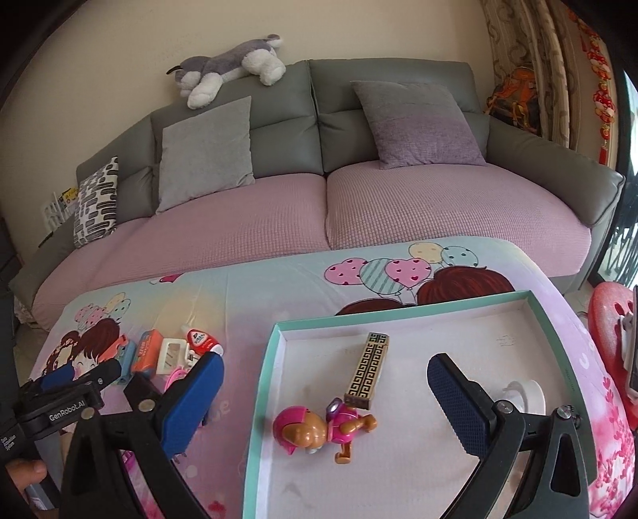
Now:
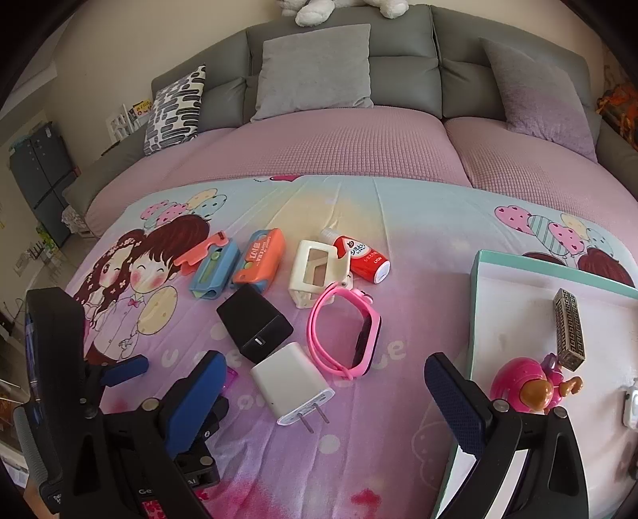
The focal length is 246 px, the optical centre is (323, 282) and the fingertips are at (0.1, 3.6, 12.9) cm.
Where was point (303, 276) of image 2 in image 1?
[164, 365]
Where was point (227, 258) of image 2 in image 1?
[128, 354]
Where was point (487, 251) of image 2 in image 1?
[284, 322]
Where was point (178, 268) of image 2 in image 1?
[103, 363]
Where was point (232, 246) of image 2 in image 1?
[131, 344]
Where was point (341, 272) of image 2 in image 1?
[185, 358]
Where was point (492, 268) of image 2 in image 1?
[297, 333]
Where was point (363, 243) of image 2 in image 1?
[204, 333]
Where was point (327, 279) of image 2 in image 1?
[178, 364]
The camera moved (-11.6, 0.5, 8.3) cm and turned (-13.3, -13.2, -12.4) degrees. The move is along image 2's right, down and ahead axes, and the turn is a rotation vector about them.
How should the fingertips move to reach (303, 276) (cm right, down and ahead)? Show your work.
In image 1: (164, 365)
Lens distortion: too large to triangulate
Estimated depth ≈ 18.8 cm
Right of the camera = (x − centre x) × depth ÷ focal length = (303 − 323) × 18.8 ÷ 246 = -1.5 cm
Down from the camera = (y − centre y) × depth ÷ focal length = (276 − 282) × 18.8 ÷ 246 = -0.5 cm
Offset = (right, down, depth) − fingertips = (-1.5, -0.5, 18.8) − (0.1, 3.6, 12.9) = (-1.6, -4.1, 5.9) cm
If I closed now, would that point be between the fingertips? no
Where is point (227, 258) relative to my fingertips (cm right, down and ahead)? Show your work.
In image 1: (128, 354)
Lens distortion: too large to triangulate
Estimated depth ≈ 23.4 cm
Right of the camera ≈ -9.7 cm
Down from the camera ≈ -2.4 cm
Offset = (right, down, depth) − fingertips = (-9.7, -2.4, 23.4) − (0.1, 3.6, 12.9) = (-9.8, -6.0, 10.5) cm
If I closed now, would that point be between the fingertips? no
